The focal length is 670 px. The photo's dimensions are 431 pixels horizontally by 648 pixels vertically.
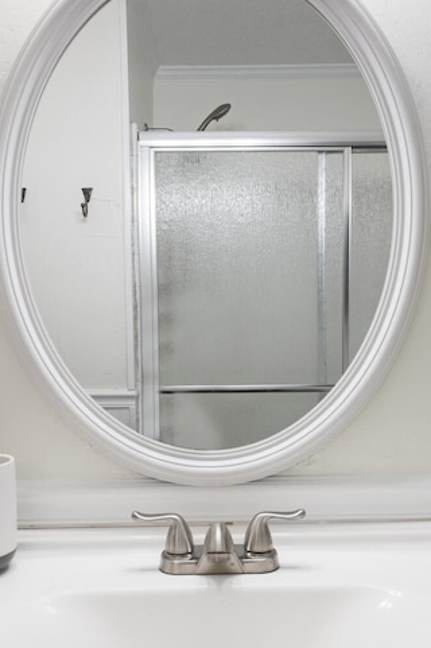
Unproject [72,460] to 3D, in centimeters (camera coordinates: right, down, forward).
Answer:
(-21, 20, 100)

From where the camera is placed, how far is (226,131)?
980 mm

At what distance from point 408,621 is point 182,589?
267 millimetres

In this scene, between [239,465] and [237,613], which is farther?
[239,465]

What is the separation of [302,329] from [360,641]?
1.40 feet

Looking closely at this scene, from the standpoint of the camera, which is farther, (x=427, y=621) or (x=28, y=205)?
(x=28, y=205)

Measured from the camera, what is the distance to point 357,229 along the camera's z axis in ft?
3.28

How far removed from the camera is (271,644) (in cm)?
77

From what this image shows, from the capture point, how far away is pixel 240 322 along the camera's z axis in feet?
3.21

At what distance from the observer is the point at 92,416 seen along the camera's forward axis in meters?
0.99

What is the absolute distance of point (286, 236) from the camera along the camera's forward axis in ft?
3.23

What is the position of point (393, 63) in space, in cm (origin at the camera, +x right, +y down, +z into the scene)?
(26, -37, 99)

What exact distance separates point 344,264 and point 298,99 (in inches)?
9.8

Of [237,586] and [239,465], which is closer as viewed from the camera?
[237,586]

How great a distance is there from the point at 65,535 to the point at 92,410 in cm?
18

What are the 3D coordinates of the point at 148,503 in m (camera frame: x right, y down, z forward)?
(-0.10, 0.27, 0.98)

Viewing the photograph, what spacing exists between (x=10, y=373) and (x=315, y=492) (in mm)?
486

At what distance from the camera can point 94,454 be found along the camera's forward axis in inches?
39.4

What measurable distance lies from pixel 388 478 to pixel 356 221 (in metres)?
0.38

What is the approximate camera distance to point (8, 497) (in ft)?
2.78

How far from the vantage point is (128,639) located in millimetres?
771
